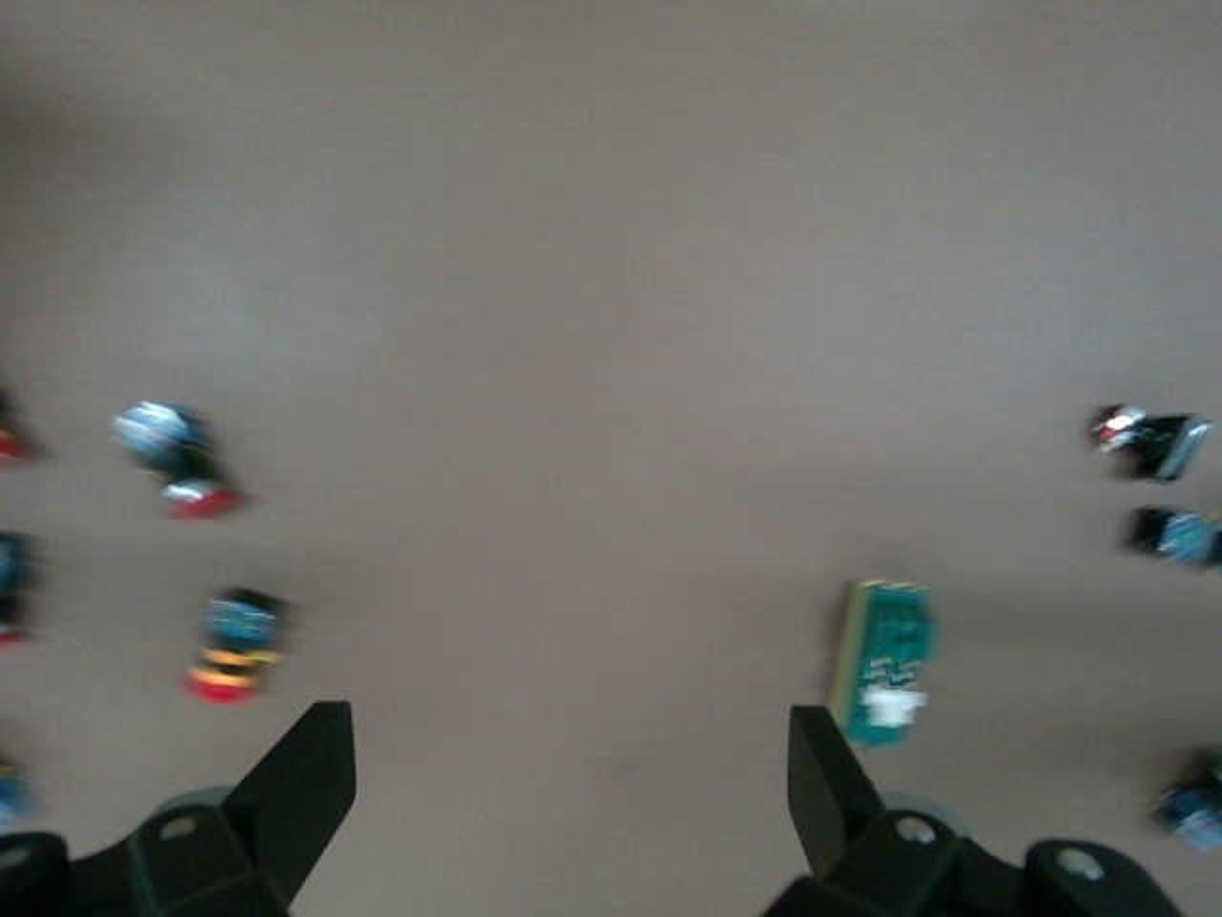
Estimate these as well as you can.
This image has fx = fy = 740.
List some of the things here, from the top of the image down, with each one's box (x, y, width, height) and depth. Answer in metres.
1. small toy figurine: [0, 384, 29, 80], 0.500 m
2. small toy figurine: [115, 401, 126, 119], 0.498 m
3. small toy figurine: [1092, 405, 120, 76], 0.553 m
4. small toy figurine: [1134, 506, 88, 61], 0.565 m
5. small toy figurine: [0, 533, 31, 113], 0.519 m
6. small toy figurine: [831, 581, 105, 164], 0.541 m
7. small toy figurine: [187, 588, 97, 115], 0.512 m

